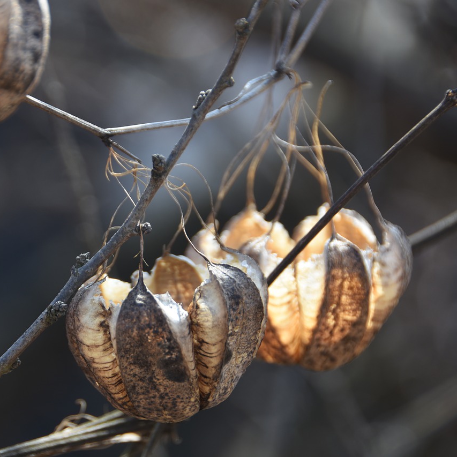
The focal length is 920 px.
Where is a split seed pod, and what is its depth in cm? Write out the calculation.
Position in the image: (323, 283)
Edges: (200, 242), (393, 306)
Size in the image = sqrt((393 - 200)**2 + (306 - 242)**2) = 203 px
True size ~ 2.9 cm
Depth = focal length * true size / size in the image = 920 * 2.9 / 203 = 13.1 cm
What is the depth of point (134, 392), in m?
0.112
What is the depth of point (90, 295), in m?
0.112
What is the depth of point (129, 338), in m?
0.109
